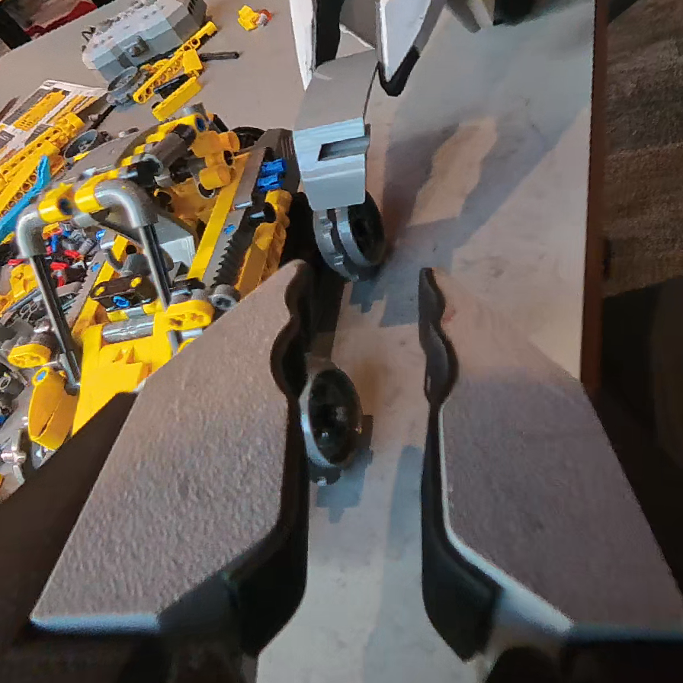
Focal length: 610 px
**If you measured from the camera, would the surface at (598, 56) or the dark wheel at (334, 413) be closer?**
The dark wheel at (334, 413).

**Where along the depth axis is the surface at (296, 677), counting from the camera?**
0.168 m.

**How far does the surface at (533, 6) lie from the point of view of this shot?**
0.300 m.

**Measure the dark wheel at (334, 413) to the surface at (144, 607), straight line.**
0.119 m.

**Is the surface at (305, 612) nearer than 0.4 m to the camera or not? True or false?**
True.

